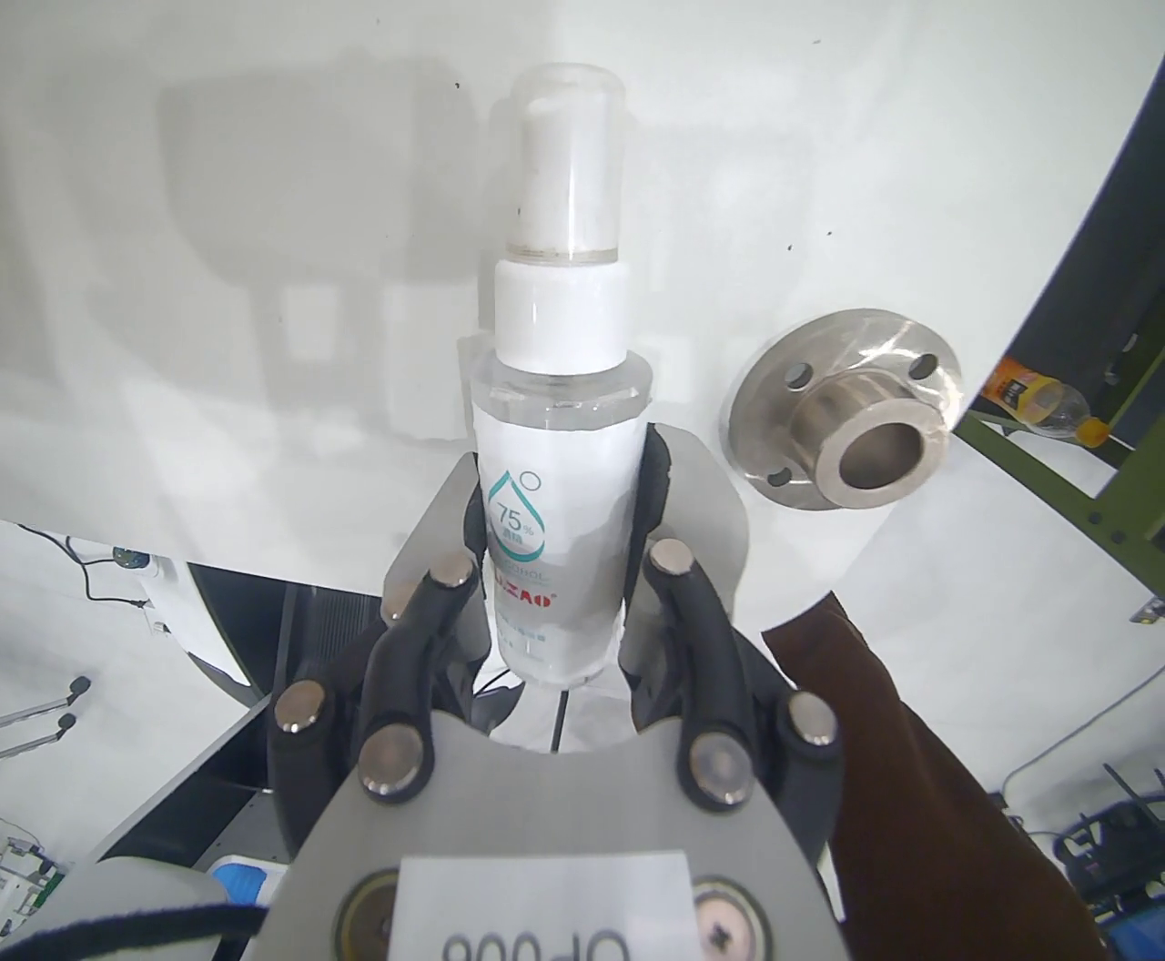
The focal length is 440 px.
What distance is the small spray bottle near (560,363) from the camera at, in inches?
About 3.4 inches.

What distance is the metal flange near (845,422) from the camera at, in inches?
About 3.6 inches.

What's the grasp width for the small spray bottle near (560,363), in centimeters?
Somewhere near 3.7 centimeters.

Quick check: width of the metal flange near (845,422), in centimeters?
Just about 6.4 centimeters.

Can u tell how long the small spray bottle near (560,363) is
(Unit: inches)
close to 5.7 inches

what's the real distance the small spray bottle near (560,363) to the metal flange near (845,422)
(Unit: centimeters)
6.3 centimeters

